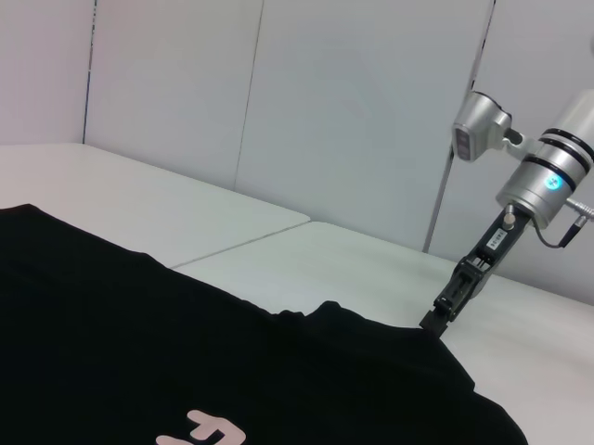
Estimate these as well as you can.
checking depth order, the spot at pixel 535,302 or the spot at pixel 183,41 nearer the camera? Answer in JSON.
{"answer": "spot at pixel 535,302"}
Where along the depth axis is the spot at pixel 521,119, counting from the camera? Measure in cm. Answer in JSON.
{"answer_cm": 84.7}
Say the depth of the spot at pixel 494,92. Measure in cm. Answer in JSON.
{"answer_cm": 85.8}
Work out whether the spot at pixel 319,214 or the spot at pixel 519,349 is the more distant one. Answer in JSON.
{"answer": "spot at pixel 319,214"}
